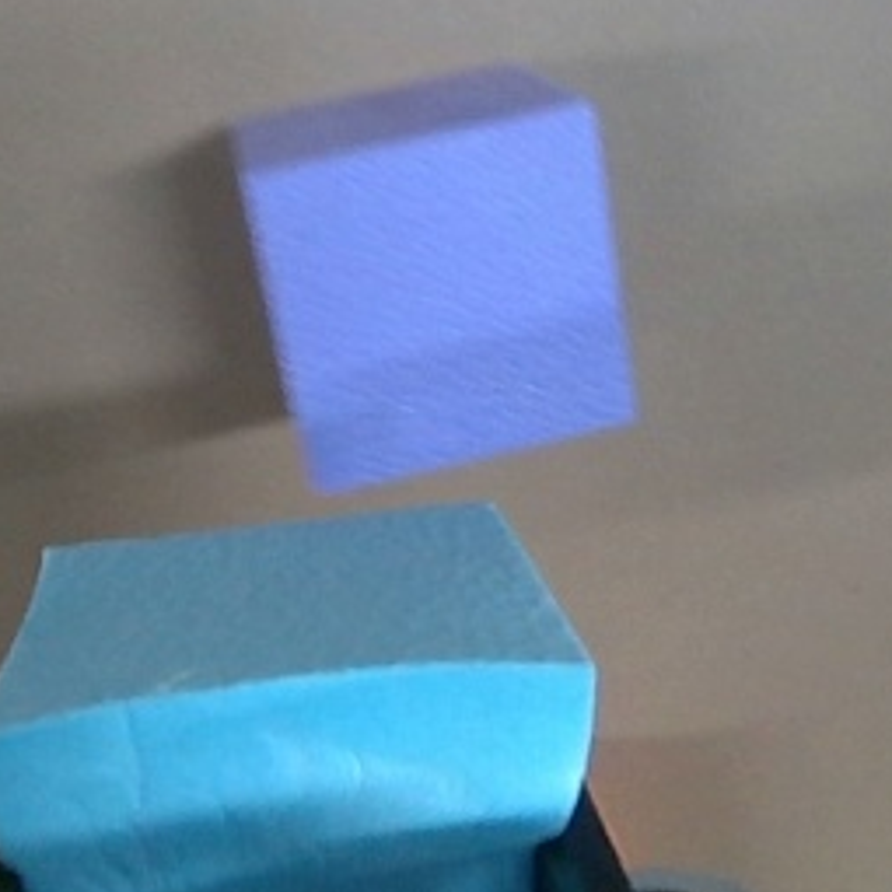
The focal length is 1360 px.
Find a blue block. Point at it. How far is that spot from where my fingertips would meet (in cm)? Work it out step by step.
Where the fingertips would meet: pixel (300, 799), depth ~ 16.4 cm
Blue block: pixel (432, 232), depth ~ 21.9 cm
Ahead = object depth - fingertip depth = 21.9 - 16.4 = 5.5 cm
Right of the fingertips ~ 1.8 cm
Down from the fingertips ~ -7.2 cm
Distance = sqrt(ahead**2 + right**2 + down**2) = sqrt(5.5**2 + 1.8**2 + (-7.2)**2) = 9.2 cm
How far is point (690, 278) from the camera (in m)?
0.298
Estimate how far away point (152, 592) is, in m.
0.167
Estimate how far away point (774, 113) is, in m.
0.289
